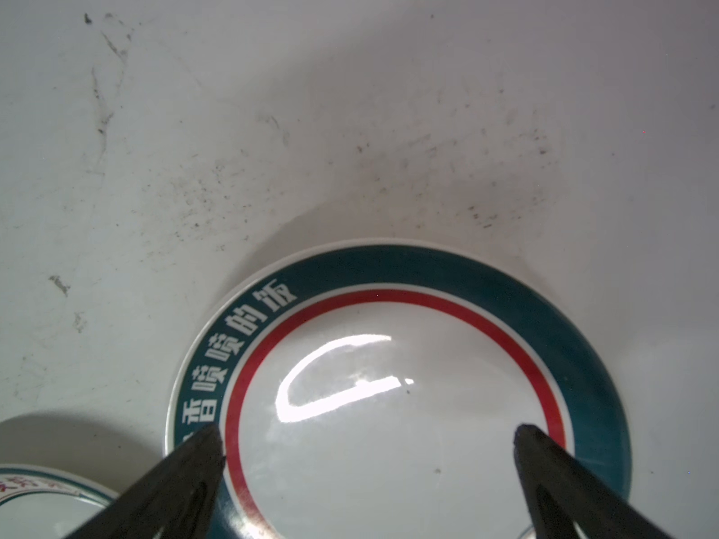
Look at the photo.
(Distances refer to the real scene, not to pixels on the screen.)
Distance (the spot at (x=62, y=258), the spot at (x=209, y=118)) ... 9.1 cm.
viewer distance to the spot at (x=552, y=24) ... 10.0 cm.
camera depth of the spot at (x=62, y=258) ... 13.5 cm.
camera-to-spot at (x=298, y=136) distance ... 11.5 cm.
